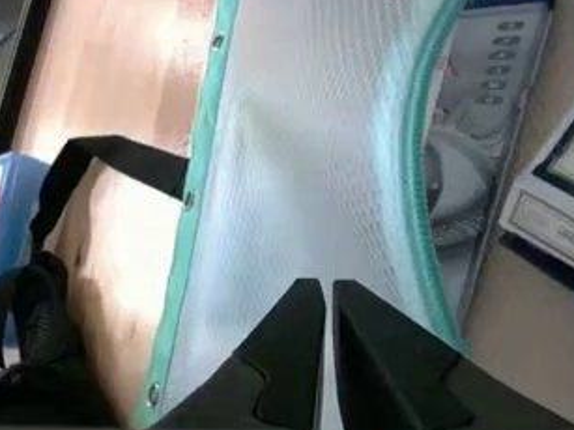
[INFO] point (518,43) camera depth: 9 inches
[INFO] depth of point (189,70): 16 inches
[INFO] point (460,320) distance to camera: 9 inches
